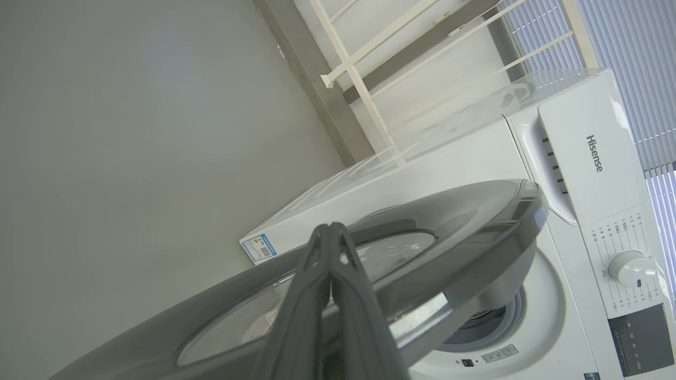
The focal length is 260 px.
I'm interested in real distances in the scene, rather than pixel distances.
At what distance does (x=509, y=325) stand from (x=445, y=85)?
873 mm

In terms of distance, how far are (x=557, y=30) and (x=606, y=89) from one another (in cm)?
75.7

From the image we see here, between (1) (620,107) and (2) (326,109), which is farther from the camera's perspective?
(2) (326,109)

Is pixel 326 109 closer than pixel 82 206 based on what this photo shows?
No

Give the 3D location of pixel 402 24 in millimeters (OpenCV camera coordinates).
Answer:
(228, -565, 895)

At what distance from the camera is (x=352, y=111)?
121.9 cm

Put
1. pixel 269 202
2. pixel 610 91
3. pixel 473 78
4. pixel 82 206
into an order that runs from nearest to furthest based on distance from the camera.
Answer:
pixel 610 91, pixel 82 206, pixel 269 202, pixel 473 78

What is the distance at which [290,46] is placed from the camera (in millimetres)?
1014

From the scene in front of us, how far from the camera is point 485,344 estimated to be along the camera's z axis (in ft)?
1.654

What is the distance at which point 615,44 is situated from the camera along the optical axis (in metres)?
0.771

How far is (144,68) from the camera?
573mm

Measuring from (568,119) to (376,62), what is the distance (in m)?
0.884

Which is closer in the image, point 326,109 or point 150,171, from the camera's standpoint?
point 150,171

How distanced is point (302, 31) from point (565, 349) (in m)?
1.285

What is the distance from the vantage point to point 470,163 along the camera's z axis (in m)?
0.361

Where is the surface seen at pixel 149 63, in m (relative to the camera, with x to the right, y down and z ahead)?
(-0.443, -0.284, 0.586)

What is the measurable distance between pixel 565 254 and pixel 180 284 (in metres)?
0.688

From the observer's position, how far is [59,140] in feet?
1.408

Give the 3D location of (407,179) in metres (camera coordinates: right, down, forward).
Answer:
(0.110, -0.006, 0.404)

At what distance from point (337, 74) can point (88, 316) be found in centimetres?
102.9

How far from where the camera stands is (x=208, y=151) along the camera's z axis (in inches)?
25.82

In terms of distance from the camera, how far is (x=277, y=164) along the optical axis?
2.732ft

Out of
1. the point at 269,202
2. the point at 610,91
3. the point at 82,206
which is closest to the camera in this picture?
the point at 610,91
